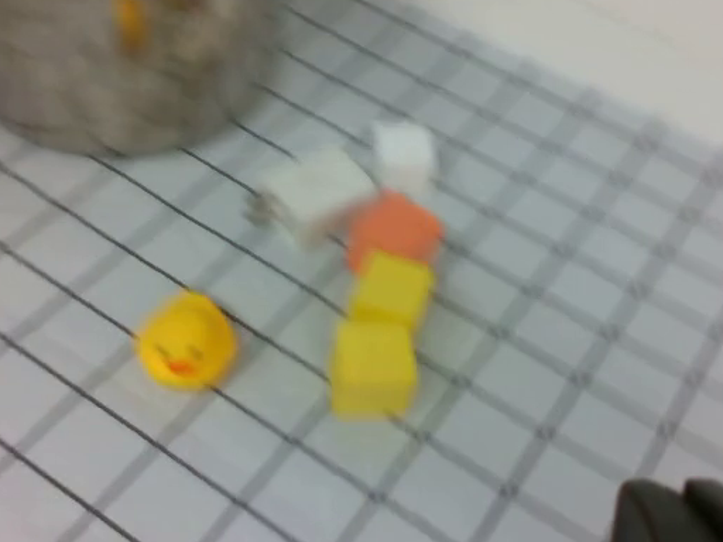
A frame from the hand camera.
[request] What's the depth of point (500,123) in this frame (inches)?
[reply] About 22.8 inches.
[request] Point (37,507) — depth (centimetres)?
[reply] About 37.6 centimetres.
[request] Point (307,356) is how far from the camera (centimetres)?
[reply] About 44.2 centimetres.
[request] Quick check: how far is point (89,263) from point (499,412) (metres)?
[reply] About 0.232 metres.
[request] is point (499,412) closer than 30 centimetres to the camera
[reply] No.
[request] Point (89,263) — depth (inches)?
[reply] About 18.2 inches.
